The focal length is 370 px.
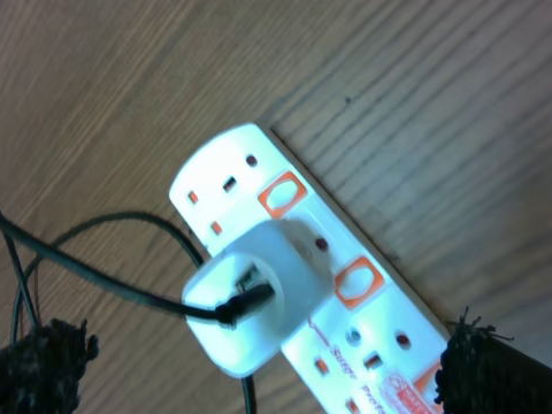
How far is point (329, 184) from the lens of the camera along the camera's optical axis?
198mm

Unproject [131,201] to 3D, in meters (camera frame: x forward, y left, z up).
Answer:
(0.258, 0.101, 0.004)

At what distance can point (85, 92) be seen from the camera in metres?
0.273

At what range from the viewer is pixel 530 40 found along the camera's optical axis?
0.159m

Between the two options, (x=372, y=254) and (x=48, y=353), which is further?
(x=372, y=254)

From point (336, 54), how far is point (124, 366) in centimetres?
25.2

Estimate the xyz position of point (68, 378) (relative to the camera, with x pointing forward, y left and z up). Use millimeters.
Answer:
(87, 49, -41)

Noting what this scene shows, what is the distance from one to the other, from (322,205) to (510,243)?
0.084 m

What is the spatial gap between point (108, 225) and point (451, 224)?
22.4 centimetres

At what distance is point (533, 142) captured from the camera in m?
0.160

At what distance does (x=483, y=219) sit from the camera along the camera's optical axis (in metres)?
0.169

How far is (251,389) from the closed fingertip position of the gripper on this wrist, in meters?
0.149

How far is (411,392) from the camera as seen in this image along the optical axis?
16.1cm

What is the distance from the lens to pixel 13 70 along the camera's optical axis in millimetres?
308

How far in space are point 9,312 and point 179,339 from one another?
191 mm

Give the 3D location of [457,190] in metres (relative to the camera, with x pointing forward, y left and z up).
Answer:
(0.173, -0.084, 0.008)

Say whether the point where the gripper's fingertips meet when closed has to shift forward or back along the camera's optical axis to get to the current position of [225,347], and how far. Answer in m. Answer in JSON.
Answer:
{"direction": "forward", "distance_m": 0.068}

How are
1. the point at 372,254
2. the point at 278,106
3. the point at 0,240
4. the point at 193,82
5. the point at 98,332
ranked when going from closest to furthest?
1. the point at 372,254
2. the point at 278,106
3. the point at 193,82
4. the point at 98,332
5. the point at 0,240

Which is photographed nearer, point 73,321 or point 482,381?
point 482,381

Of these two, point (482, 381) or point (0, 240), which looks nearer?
point (482, 381)

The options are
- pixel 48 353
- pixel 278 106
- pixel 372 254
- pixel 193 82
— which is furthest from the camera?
pixel 193 82

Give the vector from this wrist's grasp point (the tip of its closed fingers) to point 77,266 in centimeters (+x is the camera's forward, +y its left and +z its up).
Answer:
(3.2, 6.6, 1.4)

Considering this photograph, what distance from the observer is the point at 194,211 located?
0.205m

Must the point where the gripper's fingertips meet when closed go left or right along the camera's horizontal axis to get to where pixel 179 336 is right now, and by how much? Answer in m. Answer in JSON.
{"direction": "left", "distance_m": 0.061}

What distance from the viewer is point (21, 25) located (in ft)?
0.988

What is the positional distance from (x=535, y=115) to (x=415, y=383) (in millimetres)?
125

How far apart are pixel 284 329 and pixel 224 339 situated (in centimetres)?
3.0
